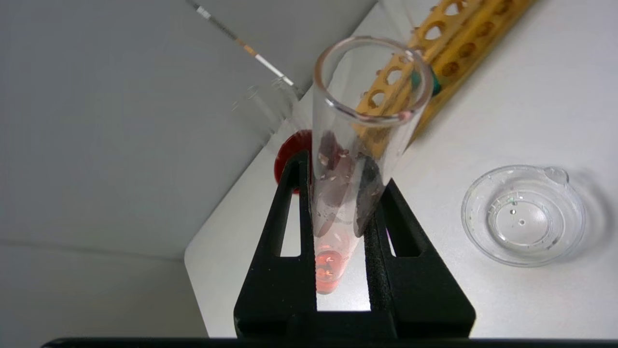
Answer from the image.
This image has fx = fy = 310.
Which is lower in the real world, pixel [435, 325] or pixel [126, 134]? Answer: pixel [126, 134]
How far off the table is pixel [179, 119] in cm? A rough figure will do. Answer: 16 centimetres
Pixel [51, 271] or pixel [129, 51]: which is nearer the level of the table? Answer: pixel [51, 271]
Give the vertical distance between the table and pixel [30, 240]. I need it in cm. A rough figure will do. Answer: 24 centimetres
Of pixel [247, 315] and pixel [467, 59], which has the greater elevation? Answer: pixel [247, 315]
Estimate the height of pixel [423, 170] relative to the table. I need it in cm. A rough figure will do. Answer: 0 centimetres
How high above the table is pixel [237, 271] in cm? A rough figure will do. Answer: 0 centimetres
